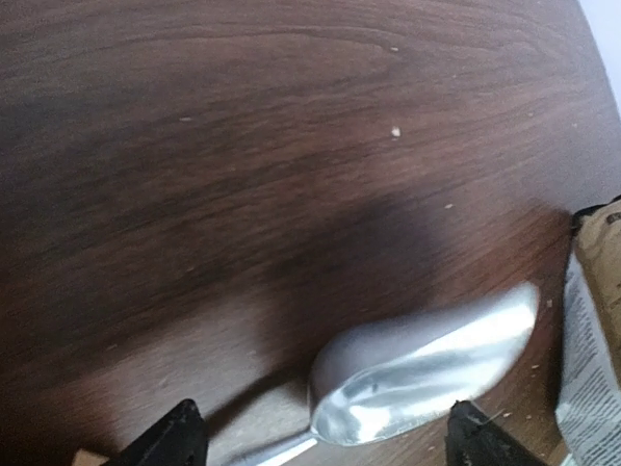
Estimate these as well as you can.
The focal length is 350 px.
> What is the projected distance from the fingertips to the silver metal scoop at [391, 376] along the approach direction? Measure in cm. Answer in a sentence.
Along the tool axis, the silver metal scoop at [391, 376] sits beyond the tool tip by 2.7 cm.
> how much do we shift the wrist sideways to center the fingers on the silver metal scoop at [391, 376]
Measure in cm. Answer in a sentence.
With respect to the gripper tips, the lateral displacement of the silver metal scoop at [391, 376] is 2.4 cm right.
